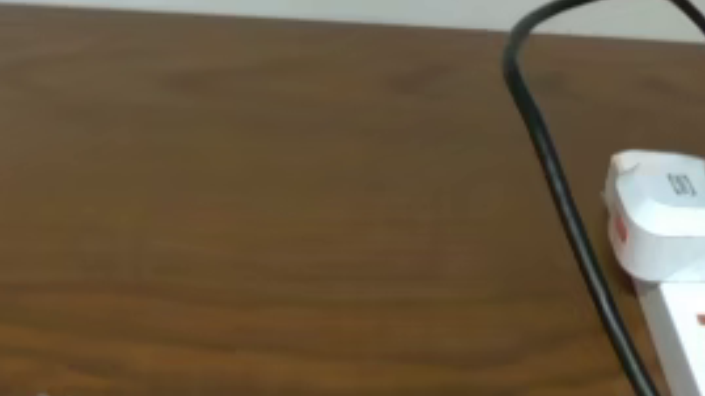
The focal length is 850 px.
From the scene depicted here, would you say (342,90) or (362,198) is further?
(342,90)

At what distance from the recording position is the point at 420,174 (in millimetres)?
445

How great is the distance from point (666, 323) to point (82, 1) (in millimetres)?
460

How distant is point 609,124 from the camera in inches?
19.24

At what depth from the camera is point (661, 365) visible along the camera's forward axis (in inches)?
12.79

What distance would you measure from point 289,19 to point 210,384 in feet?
1.134

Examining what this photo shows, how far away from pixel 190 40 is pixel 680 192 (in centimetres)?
35.7

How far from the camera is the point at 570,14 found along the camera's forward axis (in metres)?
0.599

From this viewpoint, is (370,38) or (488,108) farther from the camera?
(370,38)

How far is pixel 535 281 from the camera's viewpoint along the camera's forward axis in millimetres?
371

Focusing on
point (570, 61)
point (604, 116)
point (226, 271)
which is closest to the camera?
point (226, 271)

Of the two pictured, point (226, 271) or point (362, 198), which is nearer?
point (226, 271)

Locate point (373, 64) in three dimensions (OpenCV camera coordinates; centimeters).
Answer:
(1.6, -8.7, 55.4)

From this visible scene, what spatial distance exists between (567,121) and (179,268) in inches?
9.36

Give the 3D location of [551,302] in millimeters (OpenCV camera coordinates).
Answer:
(86, 45, 359)

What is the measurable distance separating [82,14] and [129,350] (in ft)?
1.122

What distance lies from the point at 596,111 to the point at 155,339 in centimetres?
29.1

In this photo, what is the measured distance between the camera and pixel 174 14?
616mm

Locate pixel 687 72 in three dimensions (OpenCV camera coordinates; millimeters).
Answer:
(228, -85, 548)

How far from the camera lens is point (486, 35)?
1.960 ft

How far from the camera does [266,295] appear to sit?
36.9 centimetres

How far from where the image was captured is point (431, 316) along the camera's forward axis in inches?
13.99

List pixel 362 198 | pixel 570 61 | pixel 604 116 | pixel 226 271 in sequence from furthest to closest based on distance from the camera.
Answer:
pixel 570 61
pixel 604 116
pixel 362 198
pixel 226 271
